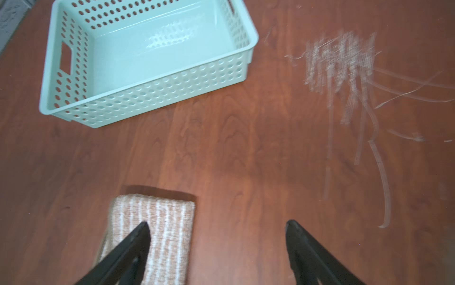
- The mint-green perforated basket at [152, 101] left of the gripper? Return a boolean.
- true
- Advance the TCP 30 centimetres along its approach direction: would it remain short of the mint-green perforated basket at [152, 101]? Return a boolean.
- false
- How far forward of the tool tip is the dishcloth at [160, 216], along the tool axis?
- 10.5 centimetres
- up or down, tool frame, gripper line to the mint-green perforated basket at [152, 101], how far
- 2.1 centimetres up
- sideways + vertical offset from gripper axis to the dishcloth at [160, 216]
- 9.5 centimetres left, then 11.5 centimetres down
